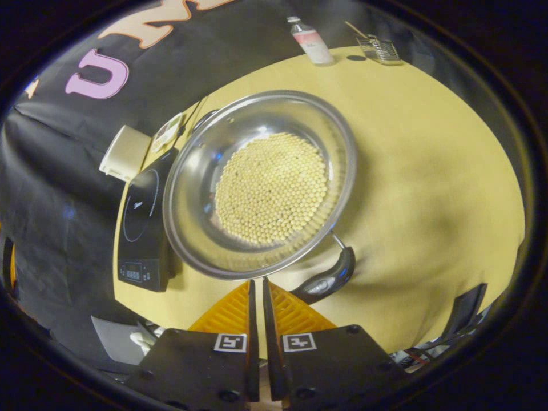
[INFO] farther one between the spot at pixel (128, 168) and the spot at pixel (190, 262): the spot at pixel (128, 168)
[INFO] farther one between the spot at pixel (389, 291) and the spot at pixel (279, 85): the spot at pixel (279, 85)
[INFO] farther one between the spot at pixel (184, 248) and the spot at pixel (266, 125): the spot at pixel (266, 125)
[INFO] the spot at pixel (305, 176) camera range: 229 mm
